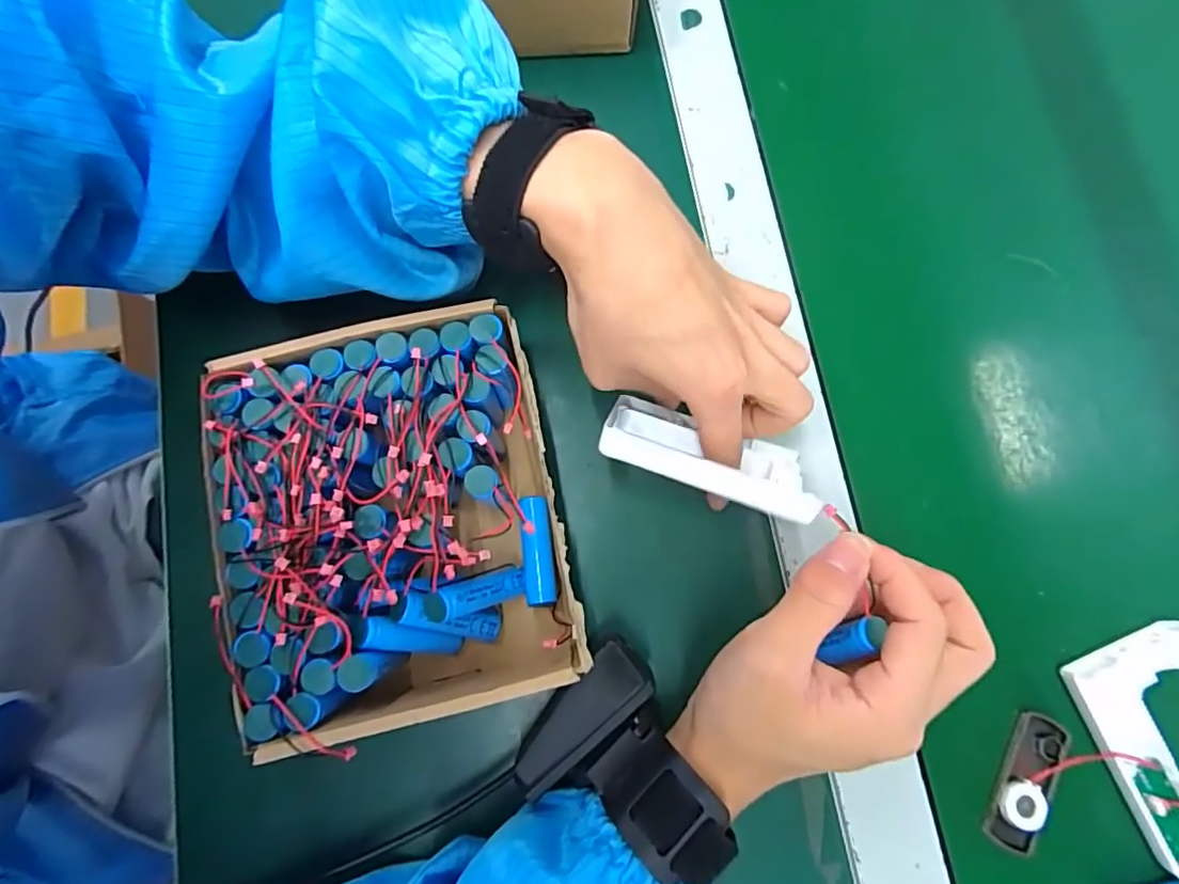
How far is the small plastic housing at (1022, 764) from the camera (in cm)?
27.8
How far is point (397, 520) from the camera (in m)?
0.234
